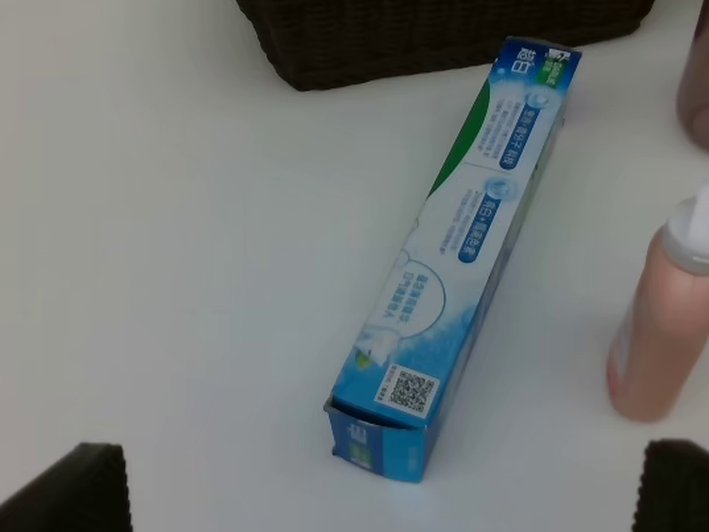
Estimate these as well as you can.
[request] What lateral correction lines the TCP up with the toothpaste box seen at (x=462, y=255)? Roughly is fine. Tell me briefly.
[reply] 4 centimeters right, roughly.
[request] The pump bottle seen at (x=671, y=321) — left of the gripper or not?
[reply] no
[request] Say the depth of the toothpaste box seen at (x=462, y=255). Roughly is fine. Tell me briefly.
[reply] Close to 35 centimeters.
